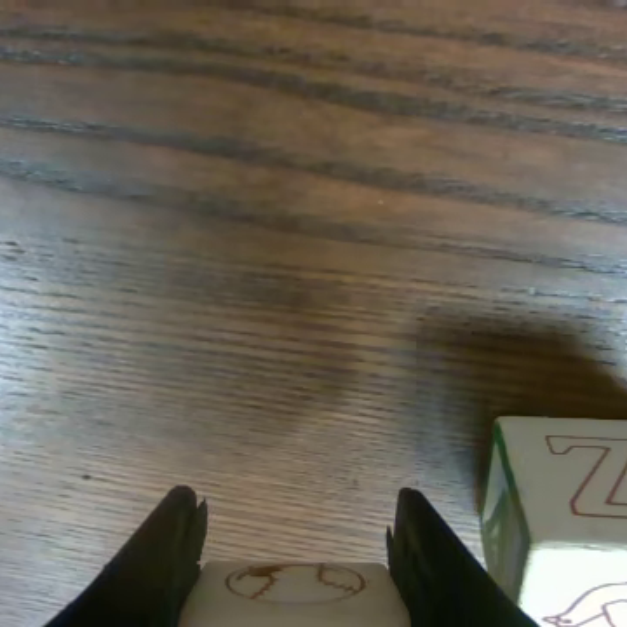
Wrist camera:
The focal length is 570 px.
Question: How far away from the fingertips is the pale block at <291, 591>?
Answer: roughly 13 mm

